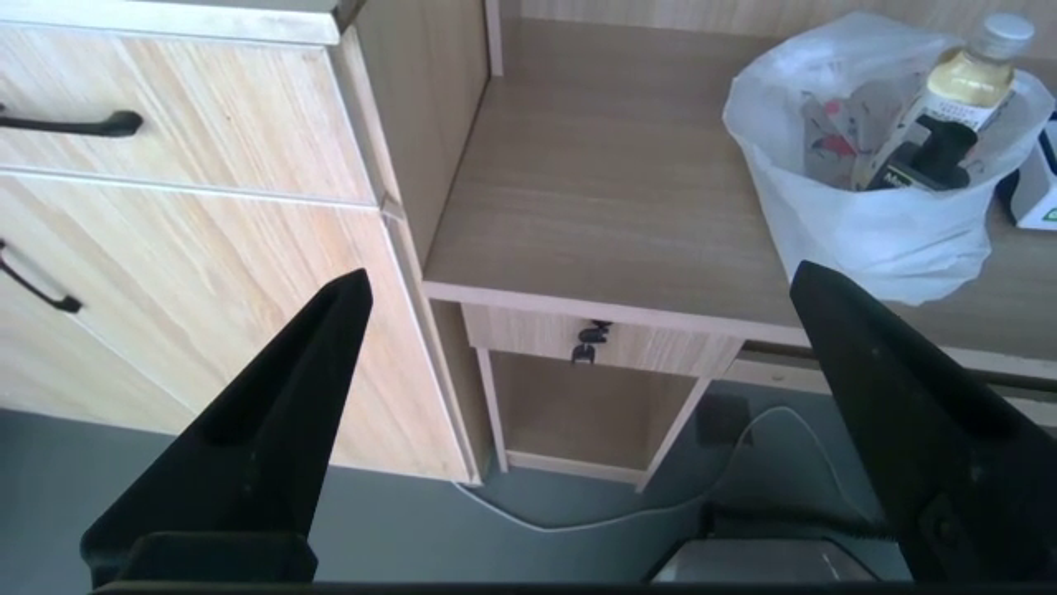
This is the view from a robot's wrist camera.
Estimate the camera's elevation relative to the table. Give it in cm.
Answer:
41.3 centimeters
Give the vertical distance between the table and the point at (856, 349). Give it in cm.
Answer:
32.3 centimeters
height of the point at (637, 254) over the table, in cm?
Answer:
0.0 centimeters
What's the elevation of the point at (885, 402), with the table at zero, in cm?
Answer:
32.5 centimeters
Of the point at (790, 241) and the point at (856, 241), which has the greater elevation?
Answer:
The point at (856, 241)
